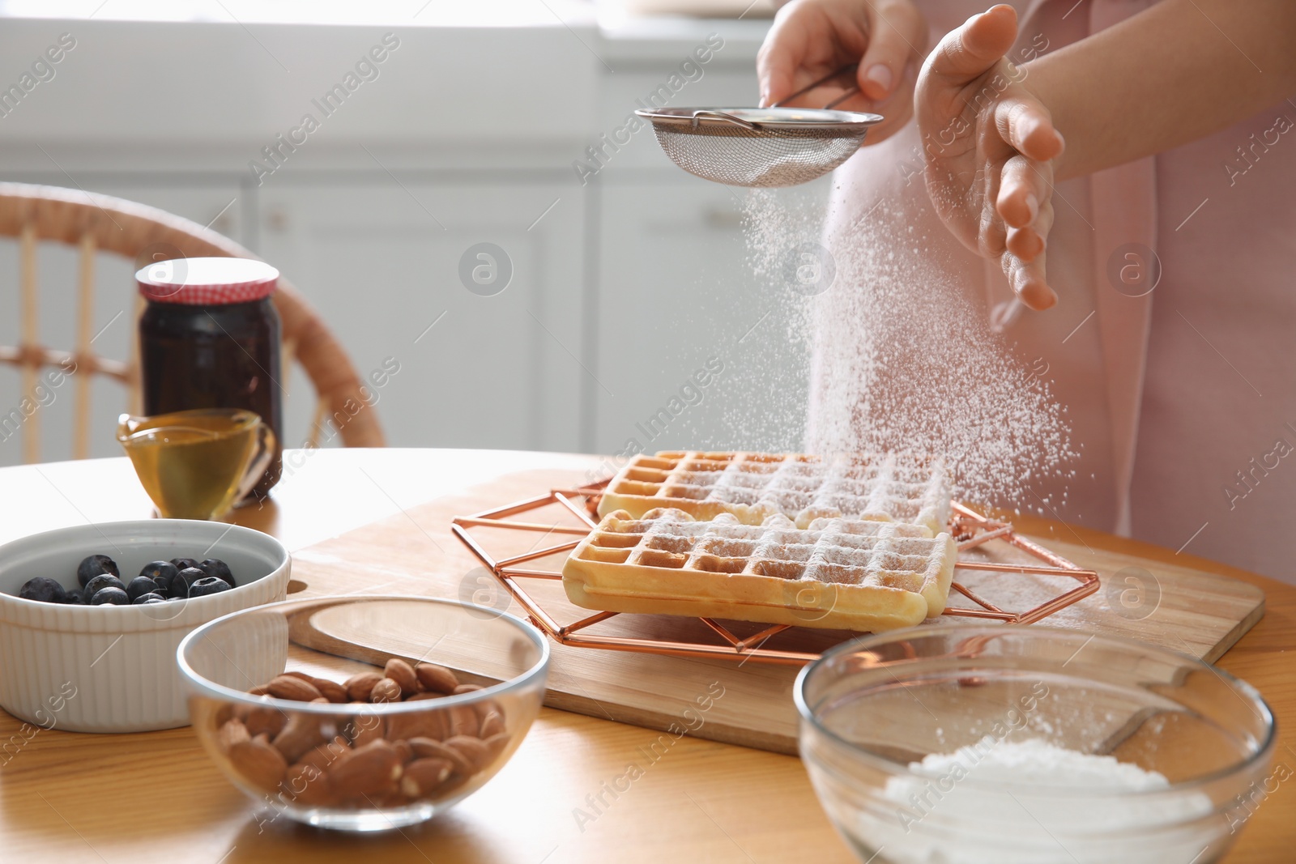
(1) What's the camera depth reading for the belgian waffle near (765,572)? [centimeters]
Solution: 82.0 centimetres
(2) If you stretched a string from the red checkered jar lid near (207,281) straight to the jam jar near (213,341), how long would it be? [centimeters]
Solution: 3.1 centimetres
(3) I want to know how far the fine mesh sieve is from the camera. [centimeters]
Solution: 96.5 centimetres
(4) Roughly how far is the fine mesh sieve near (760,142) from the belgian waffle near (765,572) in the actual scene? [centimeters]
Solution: 25.3 centimetres
